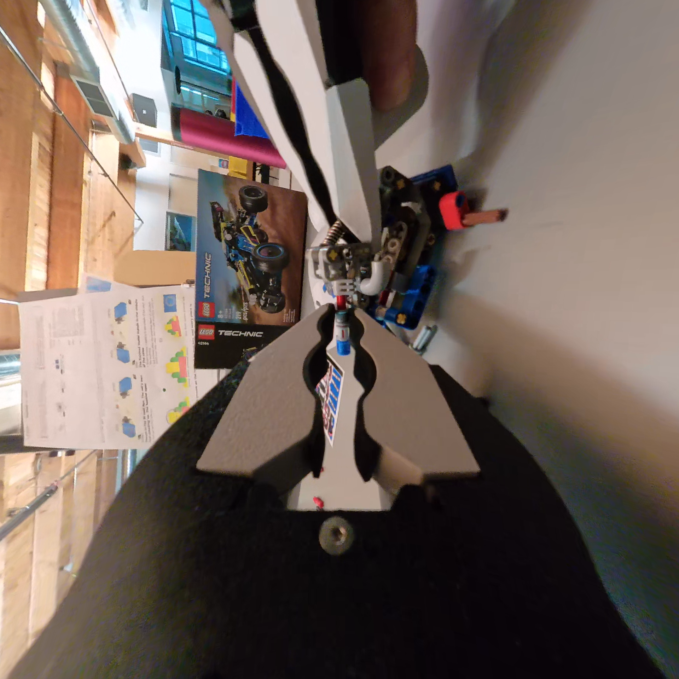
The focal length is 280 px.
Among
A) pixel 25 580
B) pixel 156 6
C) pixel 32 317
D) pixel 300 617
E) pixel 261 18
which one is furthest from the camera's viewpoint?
pixel 156 6

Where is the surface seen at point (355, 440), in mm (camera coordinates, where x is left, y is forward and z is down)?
(-5, 81, 29)

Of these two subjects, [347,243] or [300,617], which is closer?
[300,617]

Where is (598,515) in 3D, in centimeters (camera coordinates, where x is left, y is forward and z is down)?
(-7.1, 7.8, 4.8)

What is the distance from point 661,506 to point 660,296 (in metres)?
0.049

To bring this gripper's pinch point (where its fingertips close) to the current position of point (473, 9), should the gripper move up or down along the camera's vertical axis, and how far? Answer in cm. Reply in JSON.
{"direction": "up", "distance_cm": 13.4}

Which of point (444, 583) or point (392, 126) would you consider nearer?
point (444, 583)

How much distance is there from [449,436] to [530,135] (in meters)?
0.109

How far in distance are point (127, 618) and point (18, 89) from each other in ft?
18.874

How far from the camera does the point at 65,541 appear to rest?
15.875 feet

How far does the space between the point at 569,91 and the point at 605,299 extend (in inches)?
2.66

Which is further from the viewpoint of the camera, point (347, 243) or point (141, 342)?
point (141, 342)

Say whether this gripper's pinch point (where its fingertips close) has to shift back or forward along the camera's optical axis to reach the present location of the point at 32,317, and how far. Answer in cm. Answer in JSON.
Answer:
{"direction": "forward", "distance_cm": 40.1}

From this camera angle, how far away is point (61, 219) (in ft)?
14.561

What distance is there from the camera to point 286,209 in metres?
0.395

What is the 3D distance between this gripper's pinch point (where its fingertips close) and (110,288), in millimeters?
544

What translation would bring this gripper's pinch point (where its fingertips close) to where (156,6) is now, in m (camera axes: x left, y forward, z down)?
(3.178, 4.784, -5.762)

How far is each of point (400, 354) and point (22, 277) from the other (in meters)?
5.085

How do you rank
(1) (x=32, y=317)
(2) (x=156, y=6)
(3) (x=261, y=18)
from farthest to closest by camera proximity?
(2) (x=156, y=6) → (1) (x=32, y=317) → (3) (x=261, y=18)

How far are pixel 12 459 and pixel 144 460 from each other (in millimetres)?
5723

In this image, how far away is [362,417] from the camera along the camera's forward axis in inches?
3.02

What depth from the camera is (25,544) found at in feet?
13.755

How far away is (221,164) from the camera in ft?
6.883

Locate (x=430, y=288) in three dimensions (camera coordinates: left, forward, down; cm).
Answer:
(-4.4, 13.7, -2.5)

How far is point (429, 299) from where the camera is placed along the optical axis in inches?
5.85

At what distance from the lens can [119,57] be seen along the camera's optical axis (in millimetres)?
4918

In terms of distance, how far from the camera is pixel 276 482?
0.067 m
